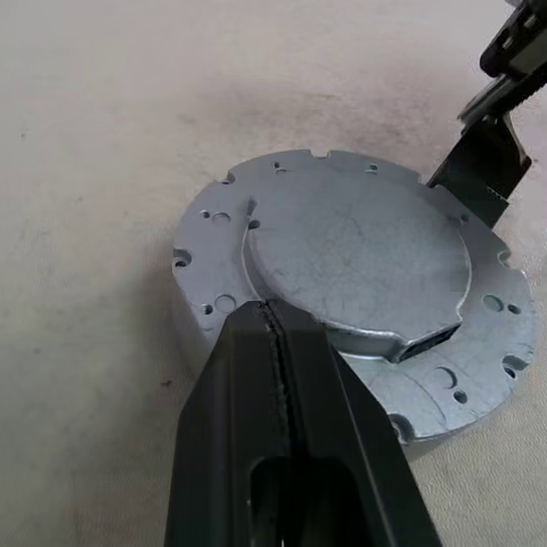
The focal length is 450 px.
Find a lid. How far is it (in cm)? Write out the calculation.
Position in the image: (361, 256)
Opposite edges: (187, 208), (530, 363)
Size in pixels = √((530 - 187)² + (363 - 208)²) = 376 px
True size ≈ 9.6 cm
Distance from the camera = focal length × true size / size in pixels = 450 × 9.6 / 376 = 11.5 cm
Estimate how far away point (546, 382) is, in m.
0.140
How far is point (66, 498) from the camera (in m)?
0.104
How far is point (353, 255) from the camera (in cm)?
11.8
